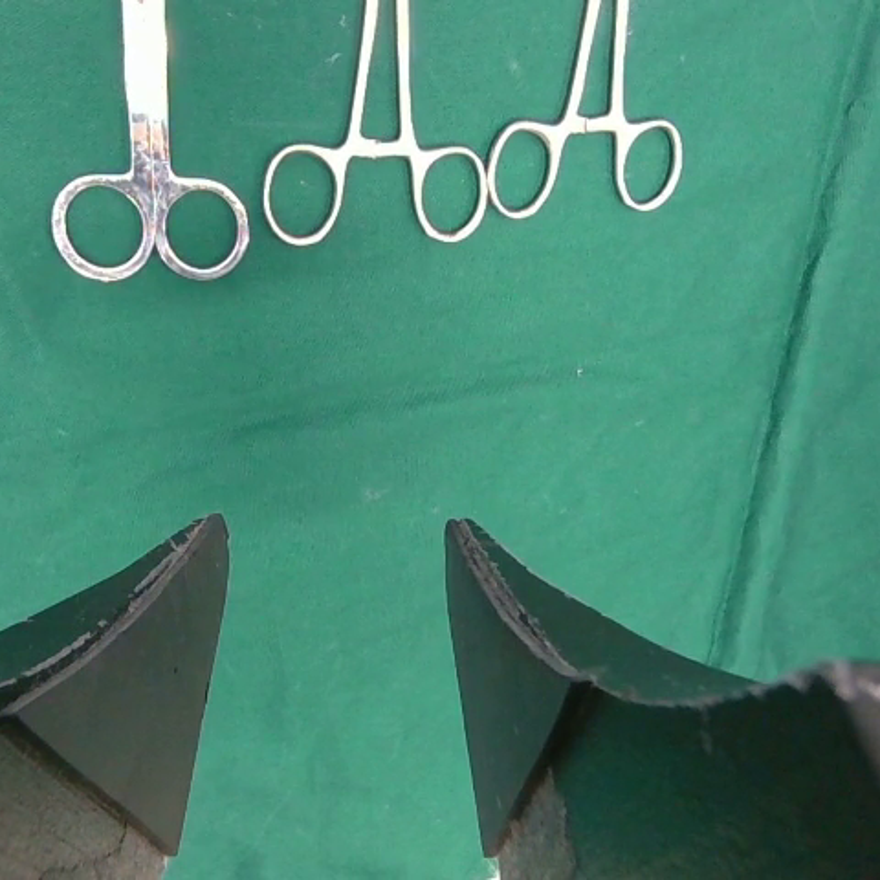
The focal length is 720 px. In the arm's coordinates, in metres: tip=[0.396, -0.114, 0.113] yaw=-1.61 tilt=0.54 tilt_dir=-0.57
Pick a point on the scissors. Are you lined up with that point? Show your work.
Scissors: at (153, 187)
Where the gripper would land: (266, 384)
Error right in the picture: about -0.028 m
Error up in the picture: about 0.061 m
Picture right, in the arm's axes = (cos(yaw), sin(yaw)) = (cos(-1.61), sin(-1.61)) = (-0.039, -0.999)
Picture up, in the arm's axes = (-sin(yaw), cos(yaw)) = (0.999, -0.039)
Move = error right * picture right + error up * picture up = -0.028 * (-0.039, -0.999) + 0.061 * (0.999, -0.039) = (0.062, 0.026) m
New position = tip + move = (0.396, -0.114) + (0.062, 0.026) = (0.458, -0.088) m
Distance to move = sqrt(0.062^2 + 0.026^2) = 0.067 m
Lined up (within 0.02 m)? 0.067 >= 0.02, so no
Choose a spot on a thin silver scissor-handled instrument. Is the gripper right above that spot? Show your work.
Thin silver scissor-handled instrument: at (613, 123)
Where the gripper would land: (266, 384)
Error right in the picture: about 0.113 m
Error up in the picture: about 0.077 m
Picture right, in the arm's axes = (cos(yaw), sin(yaw)) = (cos(-1.61), sin(-1.61)) = (-0.039, -0.999)
Picture up, in the arm's axes = (-sin(yaw), cos(yaw)) = (0.999, -0.039)
Move = error right * picture right + error up * picture up = 0.113 * (-0.039, -0.999) + 0.077 * (0.999, -0.039) = (0.073, -0.116) m
New position = tip + move = (0.396, -0.114) + (0.073, -0.116) = (0.469, -0.230) m
Distance to move = sqrt(0.073^2 + (-0.116)^2) = 0.137 m
Lined up (within 0.02 m)? 0.137 >= 0.02, so no
